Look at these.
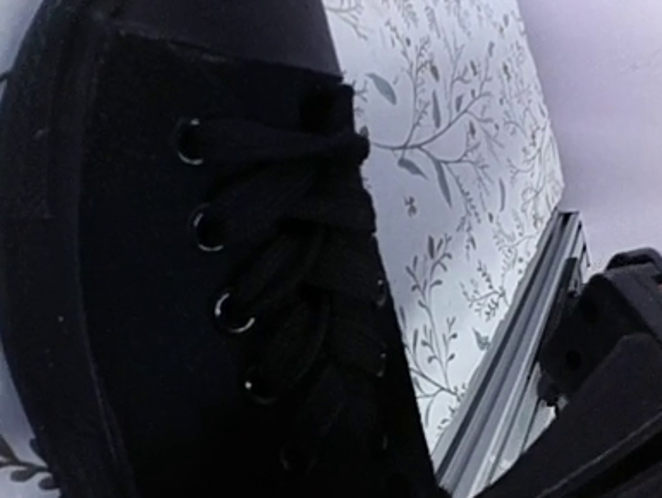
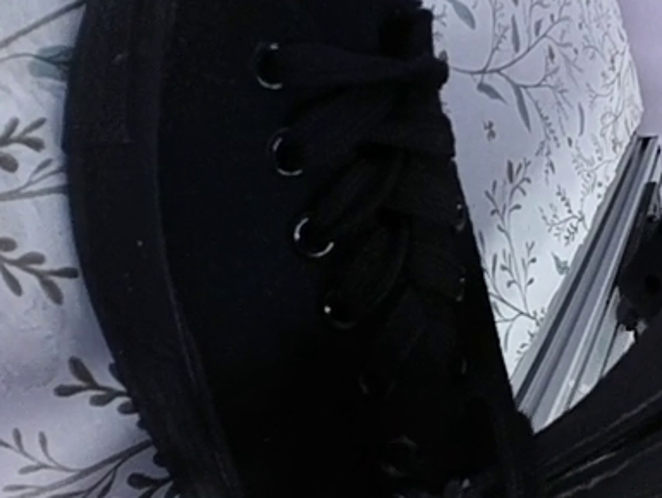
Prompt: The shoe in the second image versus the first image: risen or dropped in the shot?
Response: risen

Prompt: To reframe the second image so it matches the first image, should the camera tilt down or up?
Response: up

